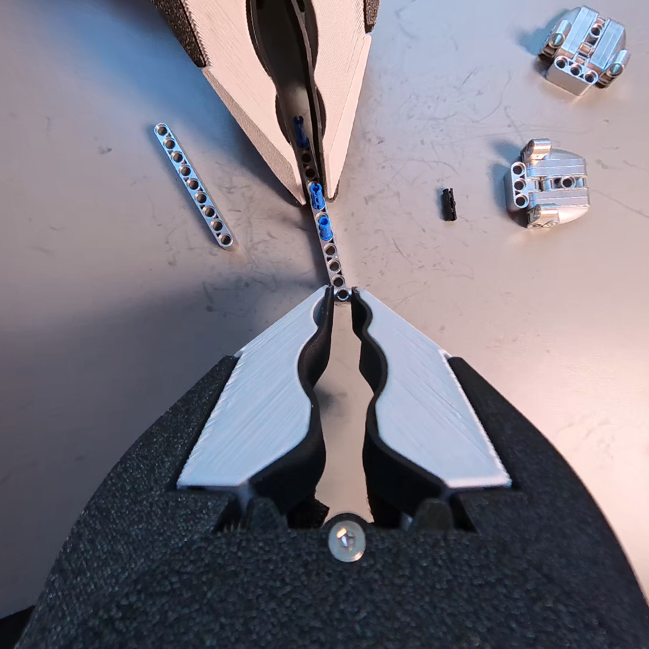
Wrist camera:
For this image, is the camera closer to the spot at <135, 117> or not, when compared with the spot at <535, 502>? No
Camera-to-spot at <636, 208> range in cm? 16.1
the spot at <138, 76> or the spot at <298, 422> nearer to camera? spot at <298, 422>
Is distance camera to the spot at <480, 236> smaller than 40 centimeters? Yes
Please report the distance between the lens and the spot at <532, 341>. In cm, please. 16.1
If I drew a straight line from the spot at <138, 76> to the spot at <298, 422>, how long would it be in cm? 20.9
